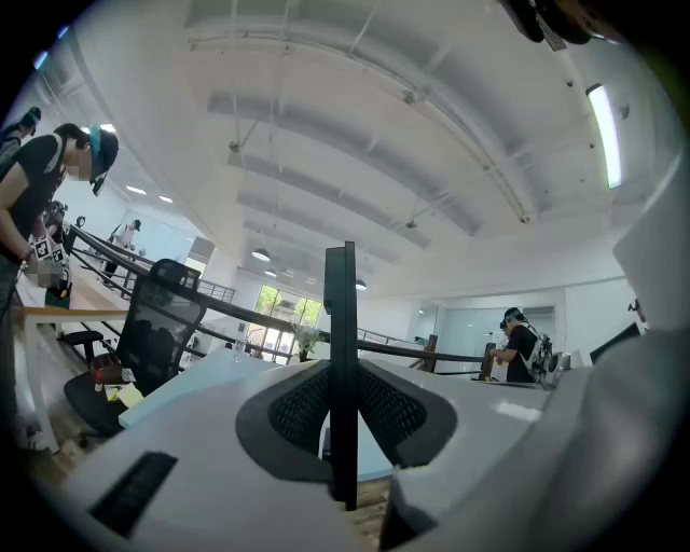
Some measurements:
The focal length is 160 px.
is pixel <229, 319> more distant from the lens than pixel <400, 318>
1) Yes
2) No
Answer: 1
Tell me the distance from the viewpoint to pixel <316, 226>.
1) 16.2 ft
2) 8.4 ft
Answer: 1
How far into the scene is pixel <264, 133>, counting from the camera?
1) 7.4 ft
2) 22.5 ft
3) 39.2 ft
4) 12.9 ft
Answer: 1
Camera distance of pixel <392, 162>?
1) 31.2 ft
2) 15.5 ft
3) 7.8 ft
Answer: 3
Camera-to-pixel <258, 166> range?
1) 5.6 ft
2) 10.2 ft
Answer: 2
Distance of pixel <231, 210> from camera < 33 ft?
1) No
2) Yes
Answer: 2
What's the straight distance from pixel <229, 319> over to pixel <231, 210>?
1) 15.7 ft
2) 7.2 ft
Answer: 1
